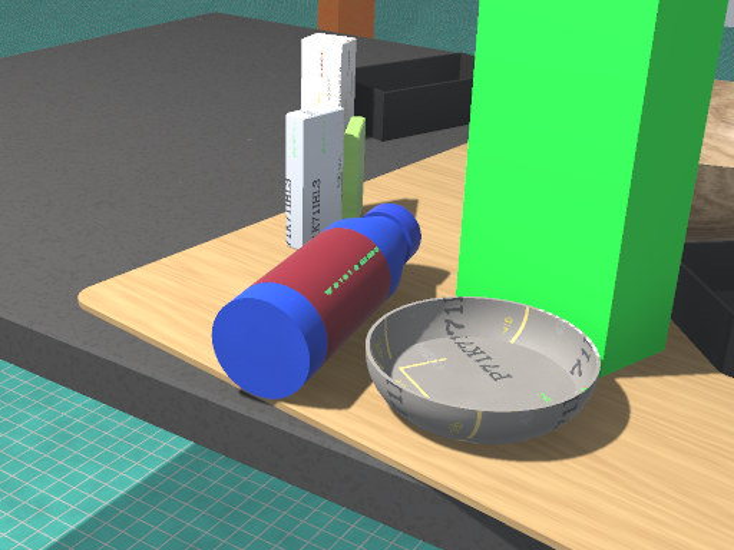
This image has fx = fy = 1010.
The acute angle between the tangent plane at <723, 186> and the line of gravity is 6°.
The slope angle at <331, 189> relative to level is 90°.
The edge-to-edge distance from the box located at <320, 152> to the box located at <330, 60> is 16.0 cm.
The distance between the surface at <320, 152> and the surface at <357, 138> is 2.8 cm.
